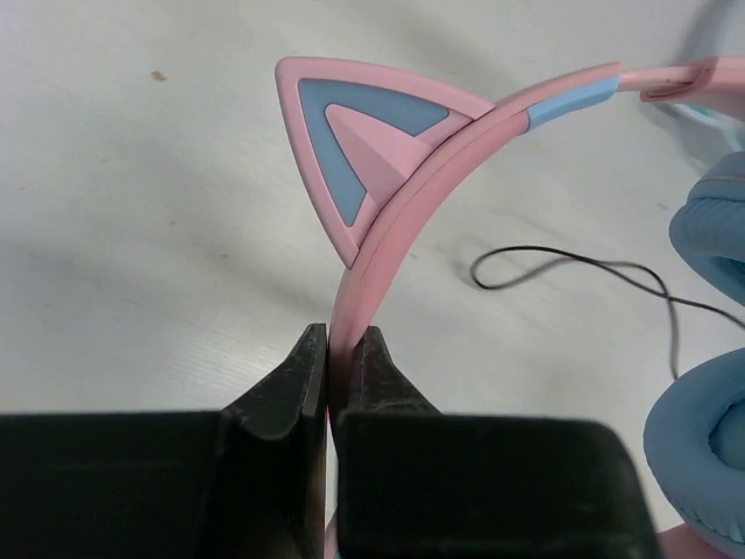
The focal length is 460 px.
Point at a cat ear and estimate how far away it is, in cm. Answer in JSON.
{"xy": [363, 122], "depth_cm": 11.0}
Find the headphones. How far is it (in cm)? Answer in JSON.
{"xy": [387, 139], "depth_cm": 11.1}
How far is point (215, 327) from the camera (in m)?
0.278
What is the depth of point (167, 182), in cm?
25.7
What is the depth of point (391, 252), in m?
0.117
